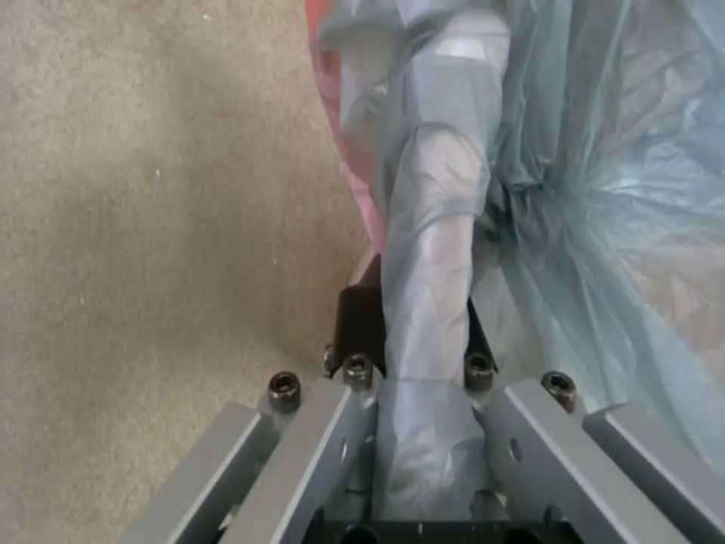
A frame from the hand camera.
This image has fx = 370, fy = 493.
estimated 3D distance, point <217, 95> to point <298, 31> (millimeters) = 90
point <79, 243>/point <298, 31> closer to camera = point <79, 243>
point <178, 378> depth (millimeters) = 283
